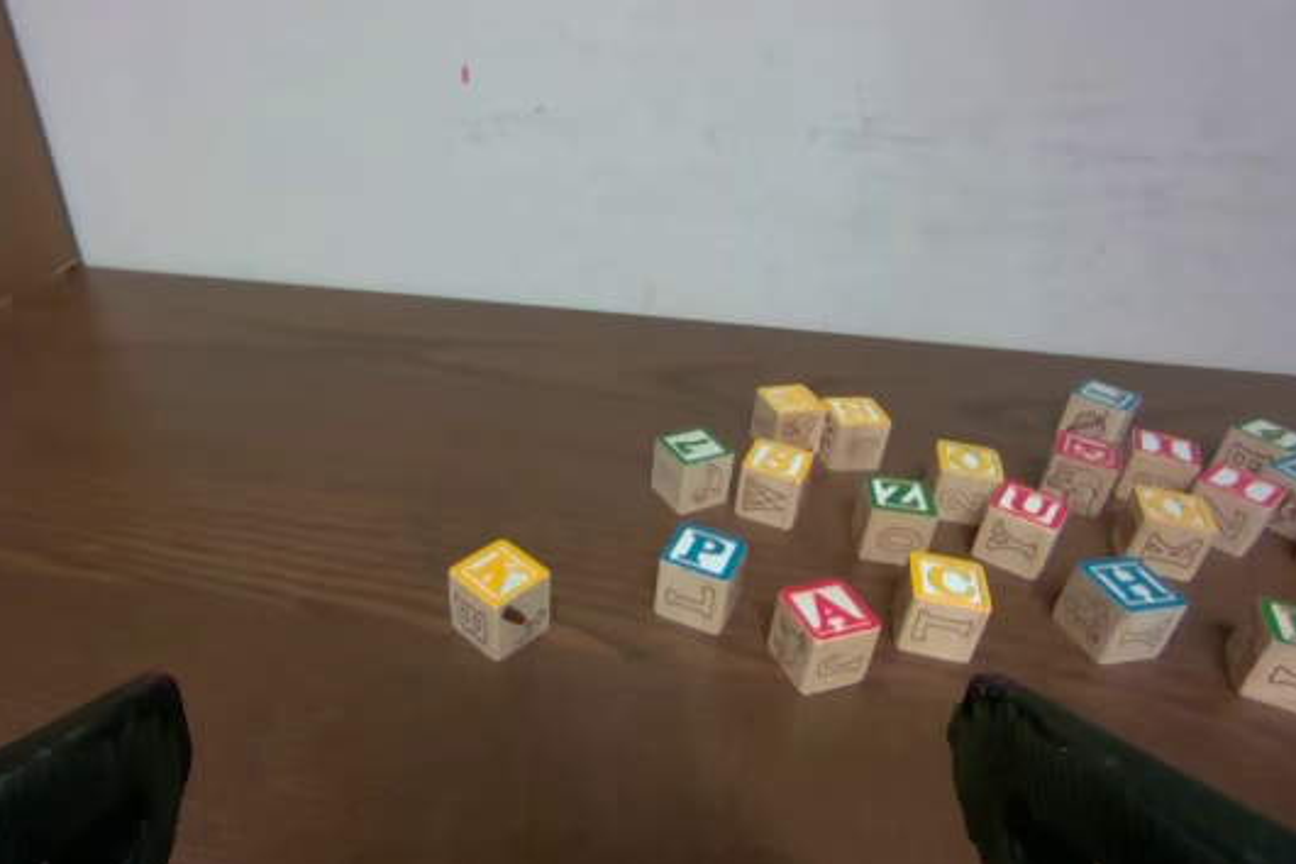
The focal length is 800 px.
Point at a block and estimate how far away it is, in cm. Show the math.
Position in the image: (821, 643)
Opposite edges: (770, 648), (877, 621)
Size in the image = sqrt((877 - 770)^2 + (648 - 621)^2) = 110 px
True size: about 4.2 cm
Distance from the camera = focal length * true size / size in the image = 800 * 4.2 / 110 = 30.5 cm
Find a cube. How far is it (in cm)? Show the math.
Position in the image: (1121, 608)
Opposite edges: (1084, 651), (1151, 570)
Size in the image = sqrt((1151 - 1084)^2 + (651 - 570)^2) = 105 px
True size: about 4.3 cm
Distance from the camera = focal length * true size / size in the image = 800 * 4.3 / 105 = 32.8 cm
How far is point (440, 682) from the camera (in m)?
0.306
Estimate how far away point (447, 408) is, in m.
0.488
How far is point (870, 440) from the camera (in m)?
0.429
